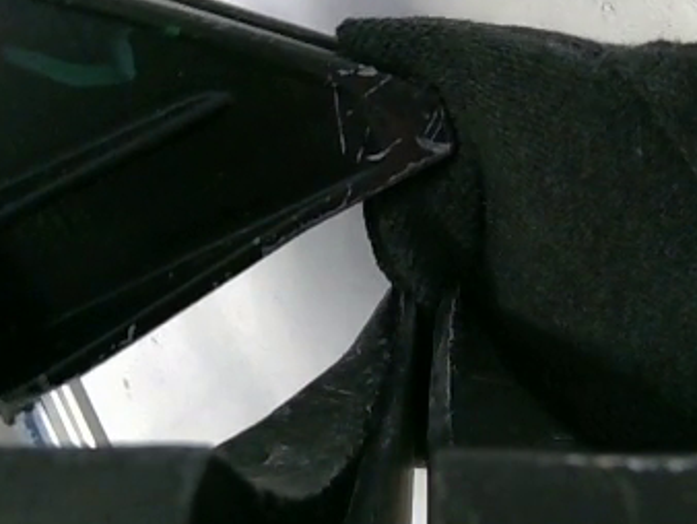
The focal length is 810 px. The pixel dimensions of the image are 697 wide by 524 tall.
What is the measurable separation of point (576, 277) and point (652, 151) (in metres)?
0.02

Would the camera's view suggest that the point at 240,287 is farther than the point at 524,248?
Yes

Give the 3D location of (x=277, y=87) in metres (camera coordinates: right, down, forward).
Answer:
(-0.011, -0.027, 0.125)

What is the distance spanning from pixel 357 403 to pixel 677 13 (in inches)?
2.60

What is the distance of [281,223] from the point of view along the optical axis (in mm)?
131

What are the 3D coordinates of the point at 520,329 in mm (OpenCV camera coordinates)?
(29, 11, 135)

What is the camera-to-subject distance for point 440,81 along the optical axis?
13.1 cm

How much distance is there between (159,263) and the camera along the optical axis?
12.8 centimetres

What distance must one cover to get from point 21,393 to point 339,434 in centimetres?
5.9

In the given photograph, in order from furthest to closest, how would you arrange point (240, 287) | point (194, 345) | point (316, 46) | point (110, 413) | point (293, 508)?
point (110, 413), point (194, 345), point (240, 287), point (316, 46), point (293, 508)

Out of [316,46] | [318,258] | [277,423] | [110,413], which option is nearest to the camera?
[277,423]

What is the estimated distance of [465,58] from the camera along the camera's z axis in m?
0.13

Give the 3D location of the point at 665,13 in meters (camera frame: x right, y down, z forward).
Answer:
(0.043, -0.034, 0.104)

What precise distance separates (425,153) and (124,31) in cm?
4.9

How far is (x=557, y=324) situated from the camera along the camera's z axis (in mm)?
129

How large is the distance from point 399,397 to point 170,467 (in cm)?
6.3

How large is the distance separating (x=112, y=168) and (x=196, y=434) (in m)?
0.17

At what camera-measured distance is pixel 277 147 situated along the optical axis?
0.419 feet

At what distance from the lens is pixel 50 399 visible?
0.40 metres

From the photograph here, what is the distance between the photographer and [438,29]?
12.8 cm

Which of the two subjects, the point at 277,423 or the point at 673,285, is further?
the point at 673,285

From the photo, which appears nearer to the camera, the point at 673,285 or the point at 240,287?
the point at 673,285

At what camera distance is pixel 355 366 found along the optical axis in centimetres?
10.4
